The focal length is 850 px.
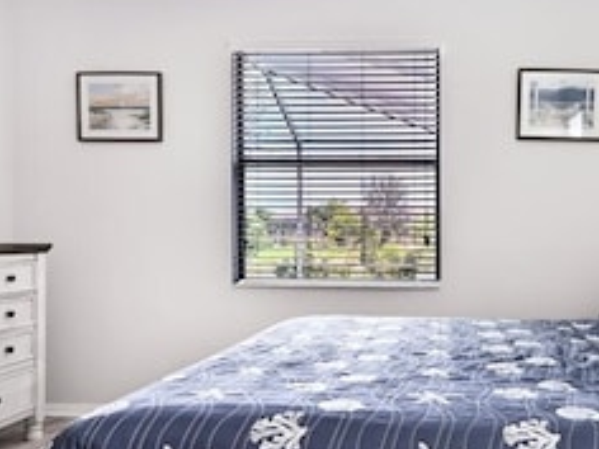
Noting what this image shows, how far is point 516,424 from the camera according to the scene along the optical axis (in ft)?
4.83

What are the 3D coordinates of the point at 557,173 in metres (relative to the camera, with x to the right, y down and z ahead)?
(1.40, -0.27, 4.60)

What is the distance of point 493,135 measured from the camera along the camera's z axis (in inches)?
183

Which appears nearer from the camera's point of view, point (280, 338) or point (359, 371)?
point (359, 371)

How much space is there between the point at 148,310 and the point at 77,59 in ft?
4.90

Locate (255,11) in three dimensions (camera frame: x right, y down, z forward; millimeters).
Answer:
(-243, -1173, 4878)

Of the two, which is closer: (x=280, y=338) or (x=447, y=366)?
(x=447, y=366)

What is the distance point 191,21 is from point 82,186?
1.12 m

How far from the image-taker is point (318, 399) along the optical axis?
5.37ft

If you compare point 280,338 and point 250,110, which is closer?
point 280,338

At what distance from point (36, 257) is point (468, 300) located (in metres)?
2.31

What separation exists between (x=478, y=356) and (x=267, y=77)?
2.85 m

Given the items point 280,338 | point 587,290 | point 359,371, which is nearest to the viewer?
point 359,371

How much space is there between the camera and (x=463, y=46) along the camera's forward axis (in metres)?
4.70

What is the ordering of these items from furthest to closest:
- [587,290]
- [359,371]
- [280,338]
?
1. [587,290]
2. [280,338]
3. [359,371]

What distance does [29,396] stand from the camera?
14.1 feet

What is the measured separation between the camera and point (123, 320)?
4858 mm

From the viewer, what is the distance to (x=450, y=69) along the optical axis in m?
4.71

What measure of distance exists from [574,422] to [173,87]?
3812 mm

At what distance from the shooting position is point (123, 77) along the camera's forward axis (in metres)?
4.93

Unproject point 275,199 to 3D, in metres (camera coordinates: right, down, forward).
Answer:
(-0.13, -0.13, 4.86)

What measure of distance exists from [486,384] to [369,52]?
3188 millimetres

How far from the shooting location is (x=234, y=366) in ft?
6.88
